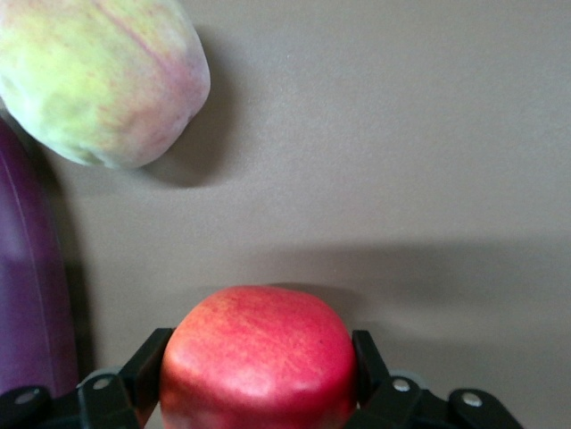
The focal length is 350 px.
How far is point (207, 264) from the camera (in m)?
0.180
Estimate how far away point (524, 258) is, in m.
0.161
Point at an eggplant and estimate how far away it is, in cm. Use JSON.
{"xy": [38, 355], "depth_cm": 16.4}
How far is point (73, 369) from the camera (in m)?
0.177
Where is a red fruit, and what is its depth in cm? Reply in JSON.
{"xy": [260, 357], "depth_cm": 11.5}
